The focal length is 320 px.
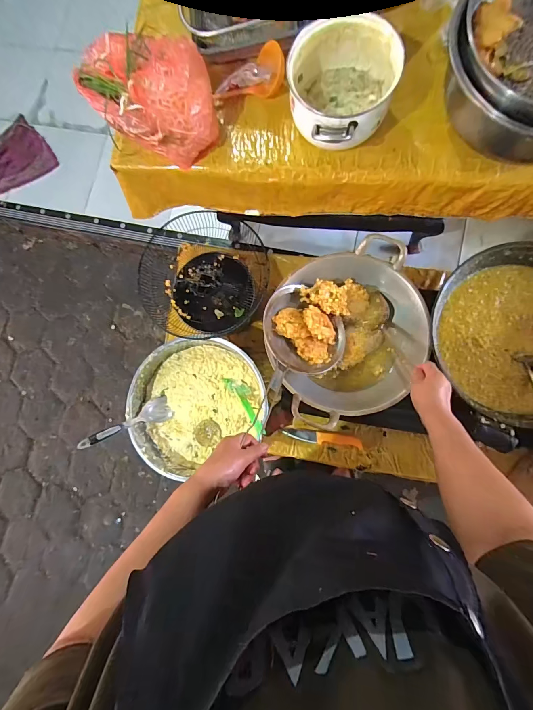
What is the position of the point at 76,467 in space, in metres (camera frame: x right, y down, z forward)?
(-0.798, 0.472, 1.345)

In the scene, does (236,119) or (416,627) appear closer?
(416,627)

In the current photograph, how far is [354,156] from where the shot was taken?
0.650m

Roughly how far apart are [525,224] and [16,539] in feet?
7.601

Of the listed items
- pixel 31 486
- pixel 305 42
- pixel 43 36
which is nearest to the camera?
pixel 305 42

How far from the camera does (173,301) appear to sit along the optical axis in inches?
35.24

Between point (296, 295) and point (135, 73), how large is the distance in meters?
0.520

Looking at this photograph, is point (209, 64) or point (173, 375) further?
point (173, 375)

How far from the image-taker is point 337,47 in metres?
0.615

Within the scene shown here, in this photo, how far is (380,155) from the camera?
0.645 meters

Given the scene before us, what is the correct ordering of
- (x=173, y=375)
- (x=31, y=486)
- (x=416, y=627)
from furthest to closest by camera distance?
(x=31, y=486), (x=173, y=375), (x=416, y=627)

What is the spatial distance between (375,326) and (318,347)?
156mm

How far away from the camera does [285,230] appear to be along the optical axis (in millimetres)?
1276

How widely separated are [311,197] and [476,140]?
1.051 feet

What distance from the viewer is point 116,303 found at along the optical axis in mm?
1409

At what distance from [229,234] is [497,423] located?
3.575ft

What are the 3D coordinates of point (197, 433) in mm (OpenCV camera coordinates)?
(-196, 223, 906)

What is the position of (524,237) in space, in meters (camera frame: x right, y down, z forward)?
(0.962, -0.439, 1.193)

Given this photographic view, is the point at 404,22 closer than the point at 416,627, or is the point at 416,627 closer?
the point at 416,627

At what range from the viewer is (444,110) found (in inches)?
24.59

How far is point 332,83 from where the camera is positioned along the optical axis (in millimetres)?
643

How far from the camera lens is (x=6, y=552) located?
1.291 m

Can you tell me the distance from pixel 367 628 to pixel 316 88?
0.832 meters
